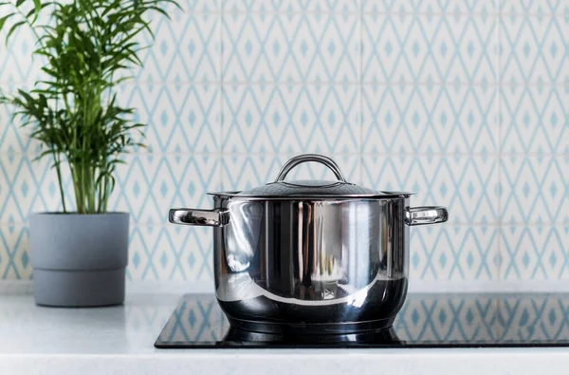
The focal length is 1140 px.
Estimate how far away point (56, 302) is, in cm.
159.2
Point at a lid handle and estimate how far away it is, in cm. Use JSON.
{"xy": [310, 159], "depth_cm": 141.2}
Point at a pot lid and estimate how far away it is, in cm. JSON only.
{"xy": [313, 184], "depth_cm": 137.4}
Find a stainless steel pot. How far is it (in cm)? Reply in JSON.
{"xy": [311, 253], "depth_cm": 132.0}
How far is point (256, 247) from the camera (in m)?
1.334
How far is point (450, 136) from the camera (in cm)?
175.6
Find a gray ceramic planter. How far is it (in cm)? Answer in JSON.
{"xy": [79, 258], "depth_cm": 158.6}
